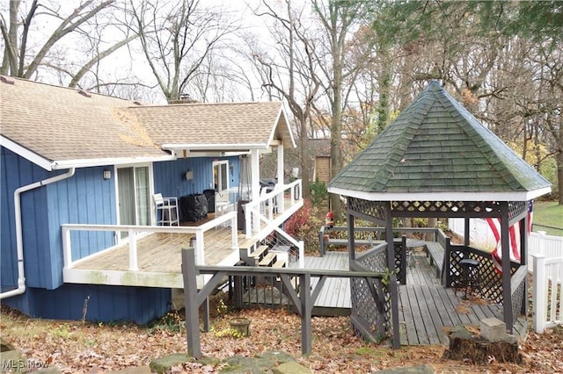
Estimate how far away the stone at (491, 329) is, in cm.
486.7
